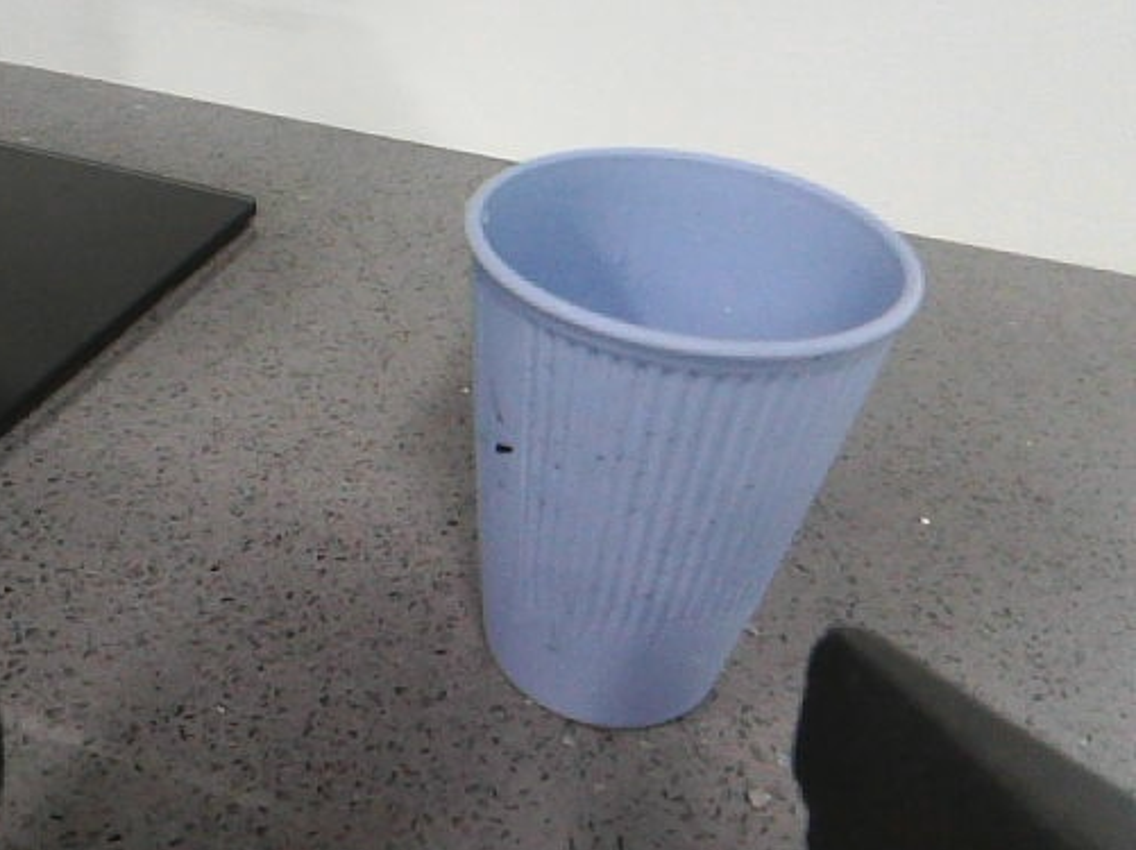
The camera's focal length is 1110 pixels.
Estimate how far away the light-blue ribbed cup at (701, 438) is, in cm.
23.8
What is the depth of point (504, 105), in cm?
50.0
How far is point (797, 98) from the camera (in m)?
0.457
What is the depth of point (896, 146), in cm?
45.4
